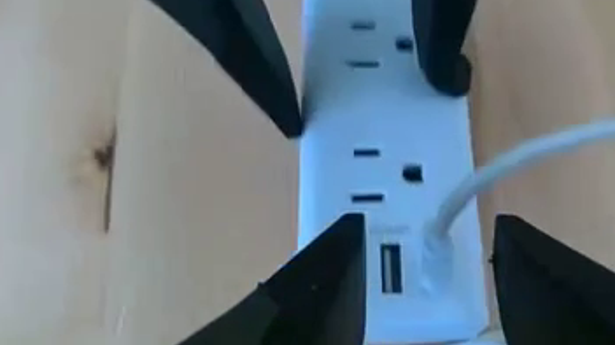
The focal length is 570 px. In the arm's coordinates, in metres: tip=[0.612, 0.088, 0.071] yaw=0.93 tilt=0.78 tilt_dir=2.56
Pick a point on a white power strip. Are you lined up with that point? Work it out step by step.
White power strip: pixel (388, 133)
Going straight down, the gripper lands at: (429, 277)
Offset right in the image ≈ -0.010 m
Offset up in the image ≈ 0.041 m
Image right, in the arm's axes = (cos(yaw), sin(yaw)) = (cos(0.93), sin(0.93)) = (0.598, 0.802)
Image up, in the arm's axes = (-sin(yaw), cos(yaw)) = (-0.802, 0.598)
Move = offset right · image right + offset up · image up = -0.010 · (0.598, 0.802) + 0.041 · (-0.802, 0.598) = (-0.039, 0.016) m
Goal = tip + move = (0.612, 0.088) + (-0.039, 0.016) = (0.573, 0.104) m
Distance to move = √((-0.039)² + 0.016²) = 0.042 m
Lined up (within 0.02 m)? 0.042 ≥ 0.02, so no
